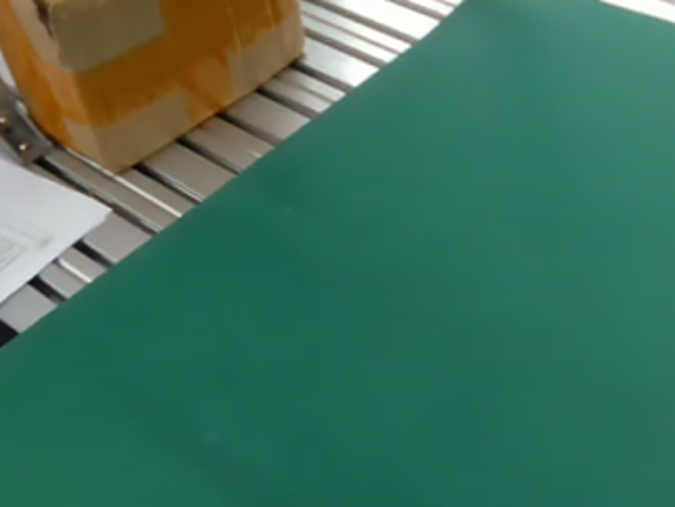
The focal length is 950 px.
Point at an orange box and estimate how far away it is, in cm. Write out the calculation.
Pixel: (146, 38)
Edges: (9, 63), (289, 63)
Size in the image = 289 - 9 = 280 px
True size ≈ 20.8 cm
Distance from the camera = focal length * true size / size in the image = 950 * 20.8 / 280 = 70.6 cm
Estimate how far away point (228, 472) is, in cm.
52.4
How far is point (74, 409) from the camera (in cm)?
55.9
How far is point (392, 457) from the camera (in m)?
0.522
